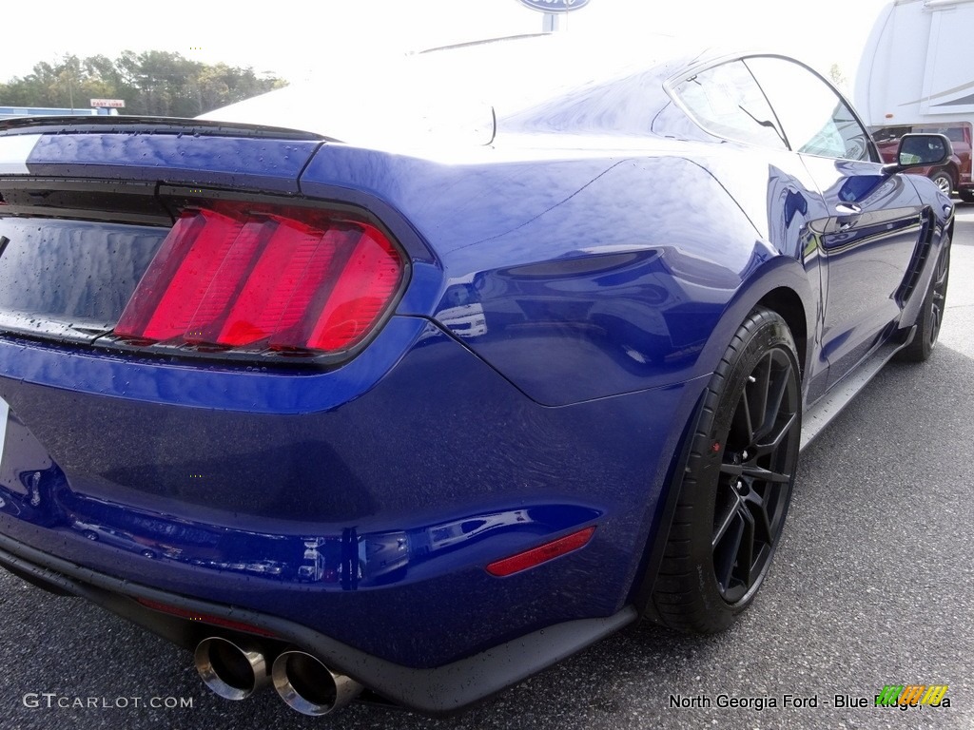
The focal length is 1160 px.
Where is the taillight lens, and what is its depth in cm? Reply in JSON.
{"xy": [265, 281], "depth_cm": 178.4}
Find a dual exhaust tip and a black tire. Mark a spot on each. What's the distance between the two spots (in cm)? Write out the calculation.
Dual exhaust tip: at (284, 676), depth ≈ 190.9 cm
Black tire: at (733, 483), depth ≈ 235.0 cm
Offset in the image plane ≈ 87.5 cm
Depth offset = 235.0 - 190.9 = 44.1 cm
Distance = √(offset in the image plane² + depth offset²) = √(87.5² + 44.1²) = 98.0 cm
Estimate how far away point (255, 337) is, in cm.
178.1
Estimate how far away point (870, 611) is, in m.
2.530
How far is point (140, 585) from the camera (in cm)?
184.3
